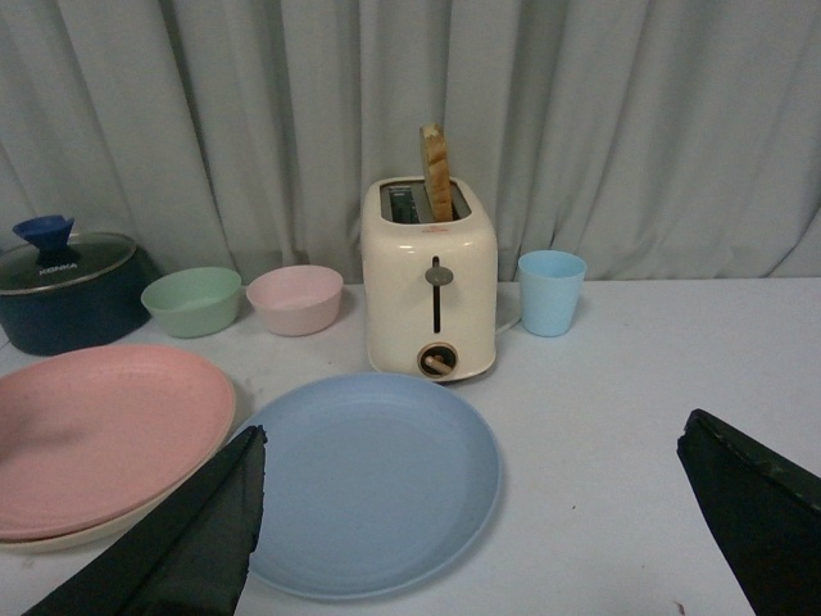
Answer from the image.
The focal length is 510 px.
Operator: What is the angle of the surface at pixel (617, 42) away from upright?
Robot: 4 degrees.
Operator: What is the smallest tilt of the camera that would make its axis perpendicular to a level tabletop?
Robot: 61 degrees.
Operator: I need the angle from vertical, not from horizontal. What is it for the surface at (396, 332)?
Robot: 0 degrees.
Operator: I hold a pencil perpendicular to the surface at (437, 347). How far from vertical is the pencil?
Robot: 83 degrees.
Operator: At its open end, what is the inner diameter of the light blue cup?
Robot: 2.9 inches.
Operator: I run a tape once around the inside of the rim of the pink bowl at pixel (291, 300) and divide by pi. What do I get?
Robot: 4.0 inches.
